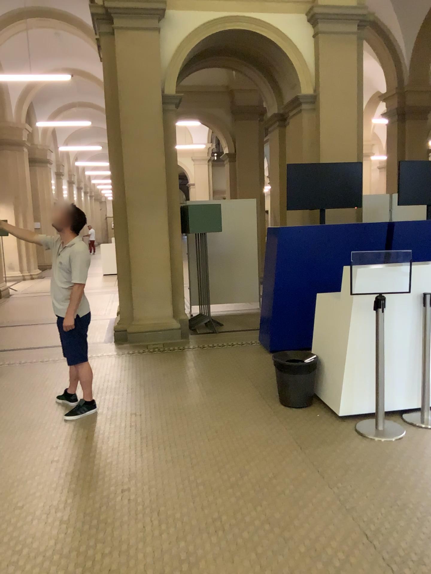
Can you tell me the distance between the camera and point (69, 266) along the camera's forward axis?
3.76 metres

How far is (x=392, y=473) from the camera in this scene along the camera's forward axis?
2836mm

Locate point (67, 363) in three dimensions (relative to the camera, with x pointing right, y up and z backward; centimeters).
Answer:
(-121, -63, -387)

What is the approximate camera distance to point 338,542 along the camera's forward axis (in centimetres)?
225

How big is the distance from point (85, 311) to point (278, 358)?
5.50ft

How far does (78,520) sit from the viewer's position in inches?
98.3

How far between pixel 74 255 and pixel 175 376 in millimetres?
1703

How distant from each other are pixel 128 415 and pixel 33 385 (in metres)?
1.26

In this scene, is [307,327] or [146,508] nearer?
[146,508]

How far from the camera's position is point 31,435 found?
11.7 ft

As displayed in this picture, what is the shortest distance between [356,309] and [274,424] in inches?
41.7

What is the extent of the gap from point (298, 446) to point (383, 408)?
2.97 feet

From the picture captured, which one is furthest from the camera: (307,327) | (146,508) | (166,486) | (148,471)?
(307,327)

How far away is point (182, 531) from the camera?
237 cm

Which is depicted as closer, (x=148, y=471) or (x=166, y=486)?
(x=166, y=486)

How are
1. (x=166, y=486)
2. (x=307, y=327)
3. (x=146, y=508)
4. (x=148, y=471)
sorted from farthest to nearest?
(x=307, y=327)
(x=148, y=471)
(x=166, y=486)
(x=146, y=508)

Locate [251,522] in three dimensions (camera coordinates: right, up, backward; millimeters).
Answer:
(178, -1204, -2412)

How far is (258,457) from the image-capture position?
307 cm

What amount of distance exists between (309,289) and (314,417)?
1.07 metres

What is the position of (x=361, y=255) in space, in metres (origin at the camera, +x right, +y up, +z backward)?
(1.05, 0.22, -3.44)

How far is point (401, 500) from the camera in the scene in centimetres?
257

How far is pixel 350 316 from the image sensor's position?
3.48m

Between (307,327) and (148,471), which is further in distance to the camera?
(307,327)
